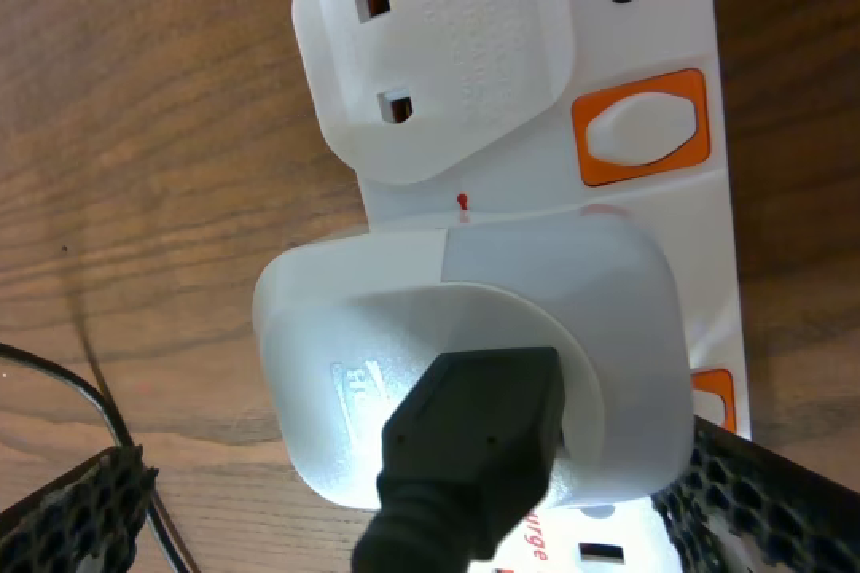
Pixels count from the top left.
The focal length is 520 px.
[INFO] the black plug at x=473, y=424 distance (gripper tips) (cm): 4.9
